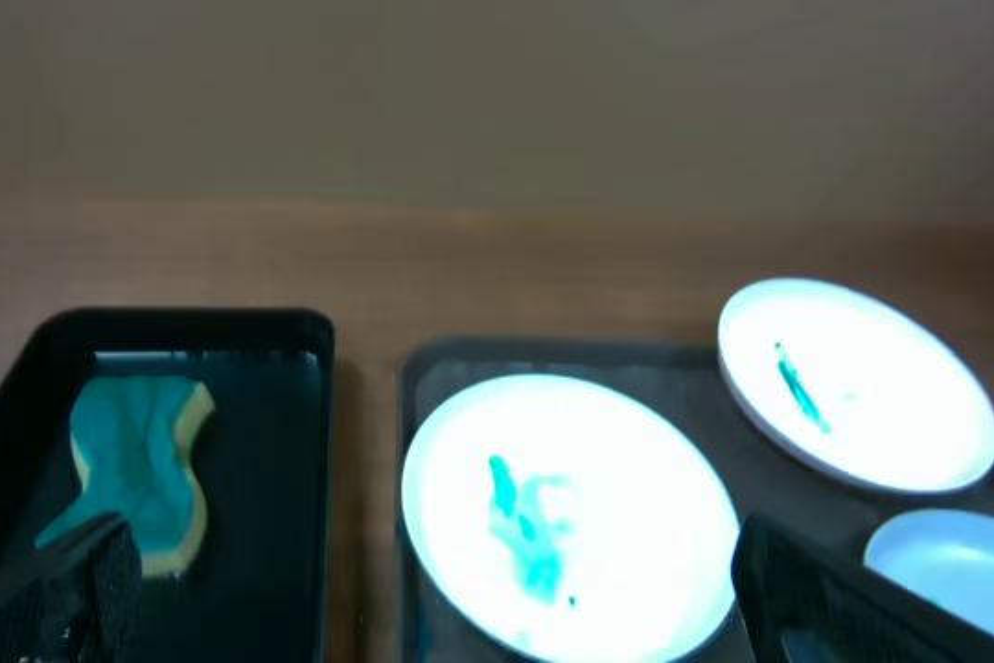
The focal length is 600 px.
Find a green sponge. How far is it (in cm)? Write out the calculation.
Location: (138, 415)
Endpoints: (71, 451), (199, 486)
Span in pixels = √((199 - 71)² + (486 - 451)²) = 133 px
True span ≈ 7.2 cm
Distance from the camera = focal length · true span / span in pixels = 600 · 7.2 / 133 = 32.5 cm
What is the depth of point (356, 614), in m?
0.29
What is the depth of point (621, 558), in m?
0.32
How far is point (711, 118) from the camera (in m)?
0.58
